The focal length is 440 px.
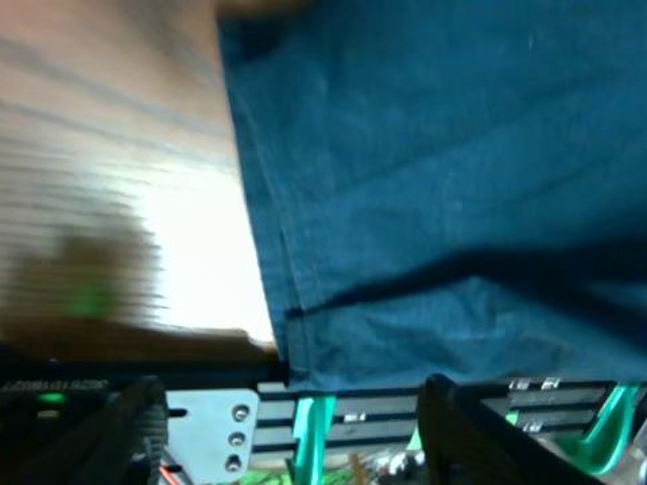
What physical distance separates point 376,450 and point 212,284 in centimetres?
15.5

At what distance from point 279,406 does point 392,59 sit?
18.7 centimetres

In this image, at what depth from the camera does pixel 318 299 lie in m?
0.238

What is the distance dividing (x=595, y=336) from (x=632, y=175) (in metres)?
0.097

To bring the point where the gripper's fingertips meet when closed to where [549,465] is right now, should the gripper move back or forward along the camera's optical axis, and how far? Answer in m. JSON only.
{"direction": "back", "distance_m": 0.035}

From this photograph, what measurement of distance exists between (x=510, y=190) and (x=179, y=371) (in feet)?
0.671

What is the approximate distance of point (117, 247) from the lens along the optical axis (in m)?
0.202

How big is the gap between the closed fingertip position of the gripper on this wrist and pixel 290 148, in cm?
13.4

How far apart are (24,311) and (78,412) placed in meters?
0.056

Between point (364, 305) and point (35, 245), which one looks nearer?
point (35, 245)

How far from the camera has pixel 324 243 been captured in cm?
22.9

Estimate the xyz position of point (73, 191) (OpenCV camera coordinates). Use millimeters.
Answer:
(-111, -23, 187)

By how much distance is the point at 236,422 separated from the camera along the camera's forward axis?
0.741ft

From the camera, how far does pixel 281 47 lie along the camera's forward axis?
18.6 centimetres

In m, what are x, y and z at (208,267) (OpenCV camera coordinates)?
(-0.059, 0.013, 0.220)

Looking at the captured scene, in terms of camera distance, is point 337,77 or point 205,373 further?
point 205,373

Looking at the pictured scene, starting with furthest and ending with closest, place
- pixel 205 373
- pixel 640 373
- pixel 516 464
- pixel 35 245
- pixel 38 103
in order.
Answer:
pixel 640 373, pixel 205 373, pixel 35 245, pixel 38 103, pixel 516 464

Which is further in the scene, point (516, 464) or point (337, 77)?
point (337, 77)

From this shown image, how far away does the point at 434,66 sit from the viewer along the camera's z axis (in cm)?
20.8

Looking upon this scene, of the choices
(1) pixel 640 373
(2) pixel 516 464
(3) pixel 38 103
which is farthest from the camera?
(1) pixel 640 373

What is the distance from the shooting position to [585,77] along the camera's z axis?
0.234 m

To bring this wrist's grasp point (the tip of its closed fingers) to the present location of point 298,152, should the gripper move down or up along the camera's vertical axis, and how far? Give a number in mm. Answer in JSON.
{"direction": "up", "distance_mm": 76}

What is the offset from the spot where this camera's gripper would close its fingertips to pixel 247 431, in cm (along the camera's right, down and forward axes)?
(-3.3, 6.6, 13.2)

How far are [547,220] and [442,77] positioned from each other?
11.2 centimetres

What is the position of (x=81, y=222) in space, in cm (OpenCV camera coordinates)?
(-11.1, -0.9, 19.3)

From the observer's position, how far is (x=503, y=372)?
275mm

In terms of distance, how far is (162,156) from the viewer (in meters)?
0.192
